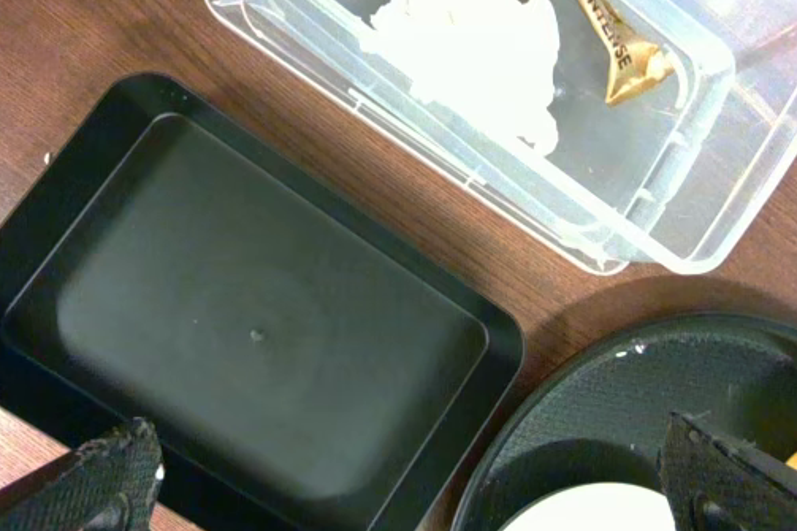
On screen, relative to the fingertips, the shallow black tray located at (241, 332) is higher.
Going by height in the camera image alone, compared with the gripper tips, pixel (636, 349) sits higher.
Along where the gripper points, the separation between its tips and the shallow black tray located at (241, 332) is 19 cm.
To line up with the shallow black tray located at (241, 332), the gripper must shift left.
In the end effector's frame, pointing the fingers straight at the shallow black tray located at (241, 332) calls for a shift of 10 cm to the left and 10 cm down.
